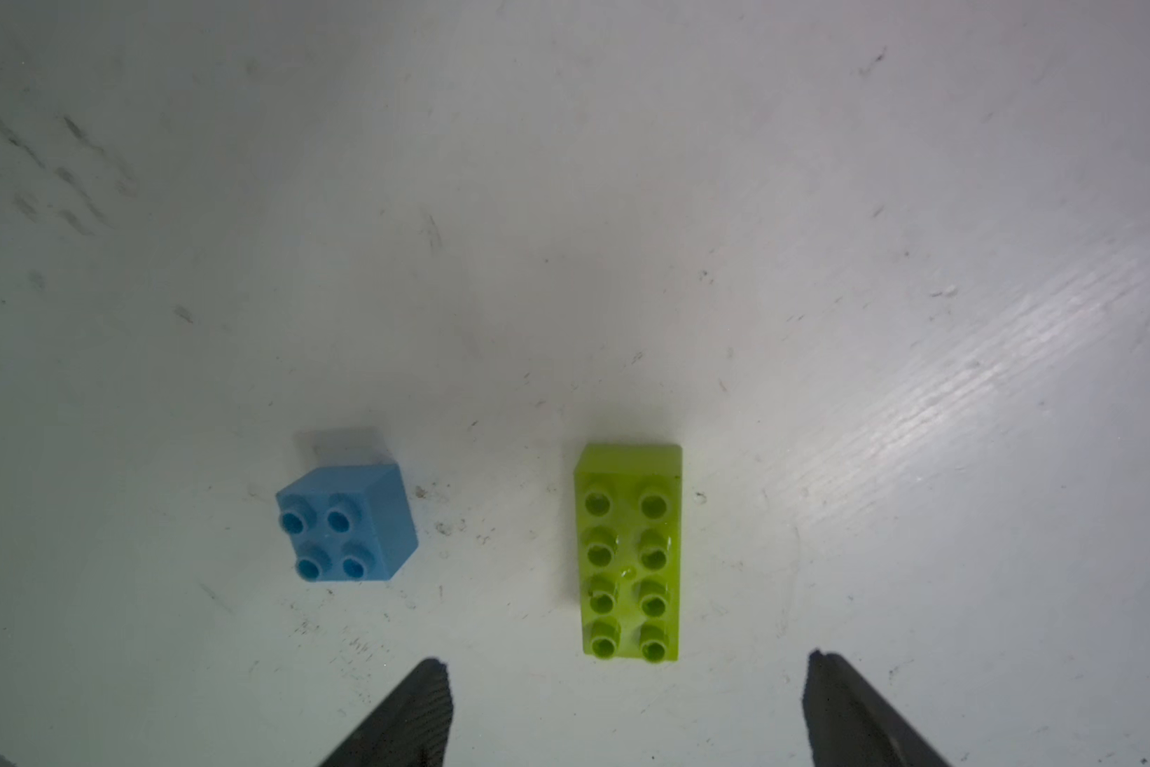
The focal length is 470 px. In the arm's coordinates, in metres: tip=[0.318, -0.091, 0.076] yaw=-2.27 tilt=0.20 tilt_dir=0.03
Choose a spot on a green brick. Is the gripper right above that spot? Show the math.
Green brick: at (629, 480)
Spot straight below the gripper: (654, 551)
Error right in the image ≈ -0.008 m
Error up in the image ≈ 0.019 m
Image right, in the arm's axes = (cos(yaw), sin(yaw)) = (cos(-2.27), sin(-2.27)) = (-0.644, -0.765)
Image up, in the arm's axes = (-sin(yaw), cos(yaw)) = (0.765, -0.644)
Move = error right · image right + error up · image up = -0.008 · (-0.644, -0.765) + 0.019 · (0.765, -0.644) = (0.020, -0.006) m
Target = tip + move = (0.318, -0.091) + (0.020, -0.006) = (0.338, -0.097) m
Length of the move = √(0.020² + (-0.006)²) = 0.021 m
Lined up (within 0.02 m)? 0.021 ≥ 0.02, so no
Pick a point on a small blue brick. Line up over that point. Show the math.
Small blue brick: at (344, 520)
Spot straight below the gripper: (654, 551)
Error right in the image ≈ -0.099 m
Error up in the image ≈ 0.001 m
Image right, in the arm's axes = (cos(yaw), sin(yaw)) = (cos(-2.27), sin(-2.27)) = (-0.644, -0.765)
Image up, in the arm's axes = (-sin(yaw), cos(yaw)) = (0.765, -0.644)
Move = error right · image right + error up · image up = -0.099 · (-0.644, -0.765) + 0.001 · (0.765, -0.644) = (0.065, 0.075) m
Target = tip + move = (0.318, -0.091) + (0.065, 0.075) = (0.383, -0.016) m
Length of the move = √(0.065² + 0.075²) = 0.099 m
Lined up before moving (within 0.02 m)? 0.099 ≥ 0.02, so no
